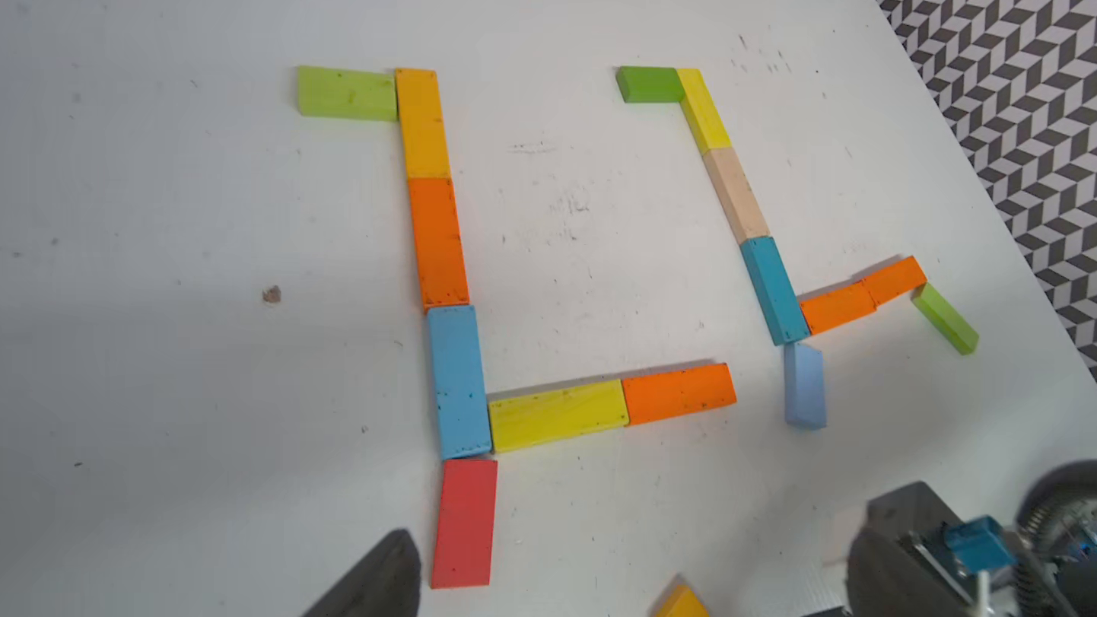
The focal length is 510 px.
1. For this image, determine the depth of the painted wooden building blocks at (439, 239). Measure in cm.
That's 34.1 cm.
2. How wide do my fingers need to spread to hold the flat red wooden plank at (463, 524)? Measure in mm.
31 mm
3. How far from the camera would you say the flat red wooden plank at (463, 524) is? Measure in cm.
Estimated at 28.4 cm.
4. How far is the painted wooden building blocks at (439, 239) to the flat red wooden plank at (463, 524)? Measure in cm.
Roughly 16.3 cm in a straight line.
